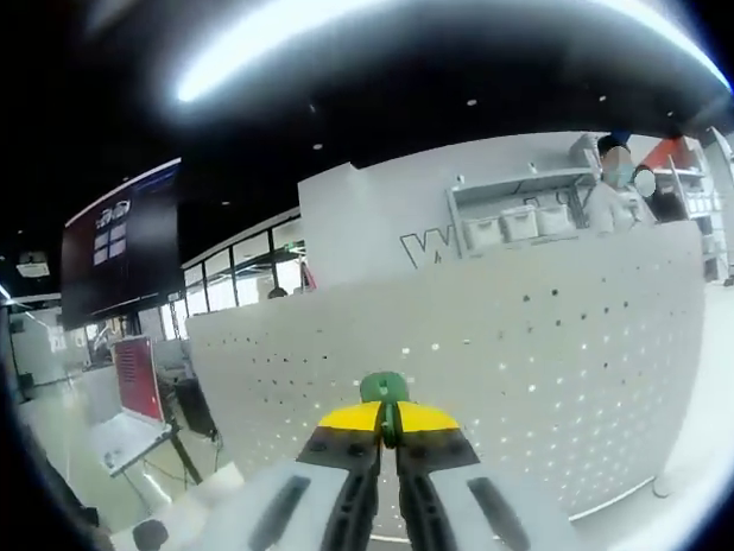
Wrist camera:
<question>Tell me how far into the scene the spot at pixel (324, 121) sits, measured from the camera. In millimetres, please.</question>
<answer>approx. 2133 millimetres</answer>
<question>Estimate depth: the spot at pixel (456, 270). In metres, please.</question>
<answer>approx. 0.183 metres</answer>
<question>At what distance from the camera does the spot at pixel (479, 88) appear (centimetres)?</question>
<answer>approx. 170.7 centimetres</answer>
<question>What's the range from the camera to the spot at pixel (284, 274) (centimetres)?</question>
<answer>approx. 384.0 centimetres</answer>
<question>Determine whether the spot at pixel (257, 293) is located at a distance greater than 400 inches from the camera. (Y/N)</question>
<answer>N</answer>
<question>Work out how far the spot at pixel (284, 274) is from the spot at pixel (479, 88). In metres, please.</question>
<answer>approx. 3.620 metres</answer>
